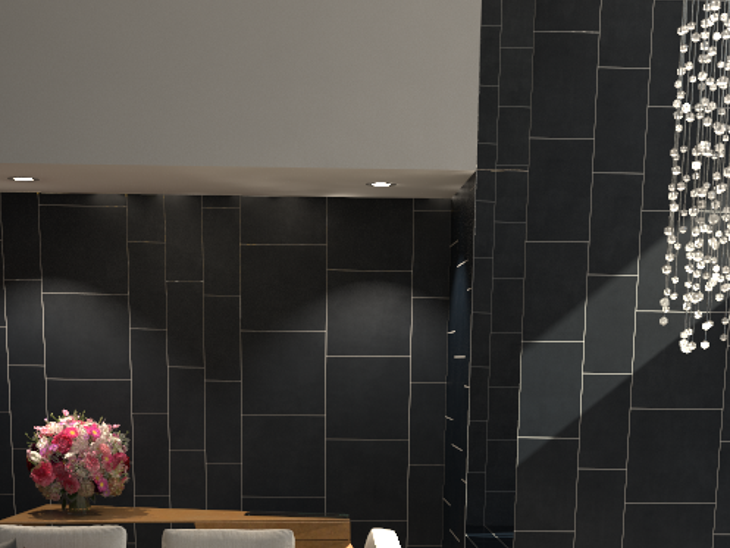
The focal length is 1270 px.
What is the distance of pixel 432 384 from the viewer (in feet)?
29.1

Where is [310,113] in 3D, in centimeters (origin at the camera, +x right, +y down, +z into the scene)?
(-31, -85, 764)

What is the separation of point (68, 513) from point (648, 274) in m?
3.90

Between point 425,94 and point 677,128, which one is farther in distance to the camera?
point 425,94

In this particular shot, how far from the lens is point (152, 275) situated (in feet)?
29.0

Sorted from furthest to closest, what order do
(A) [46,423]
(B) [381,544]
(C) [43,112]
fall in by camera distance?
(A) [46,423], (C) [43,112], (B) [381,544]

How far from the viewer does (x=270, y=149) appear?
7.62 meters

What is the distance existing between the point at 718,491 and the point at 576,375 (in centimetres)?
112

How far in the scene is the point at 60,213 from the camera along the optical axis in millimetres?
8835

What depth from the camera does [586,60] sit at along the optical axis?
7722 mm

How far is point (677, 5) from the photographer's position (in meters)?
7.76

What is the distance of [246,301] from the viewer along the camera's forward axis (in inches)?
348

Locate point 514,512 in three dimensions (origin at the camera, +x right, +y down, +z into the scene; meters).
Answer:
(0.90, 1.39, 7.55)

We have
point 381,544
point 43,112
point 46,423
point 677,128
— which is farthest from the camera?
point 46,423

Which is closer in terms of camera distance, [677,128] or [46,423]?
[677,128]

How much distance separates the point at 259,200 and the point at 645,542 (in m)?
3.42

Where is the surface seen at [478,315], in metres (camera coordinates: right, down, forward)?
(0.66, 0.24, 7.61)

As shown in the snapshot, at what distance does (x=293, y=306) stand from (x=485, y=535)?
223 centimetres

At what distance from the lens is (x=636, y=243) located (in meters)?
7.67

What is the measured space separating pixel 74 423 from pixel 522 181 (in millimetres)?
3090

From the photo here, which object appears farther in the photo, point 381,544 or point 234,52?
point 234,52

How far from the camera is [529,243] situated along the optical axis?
765 cm

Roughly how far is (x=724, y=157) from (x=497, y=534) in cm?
248
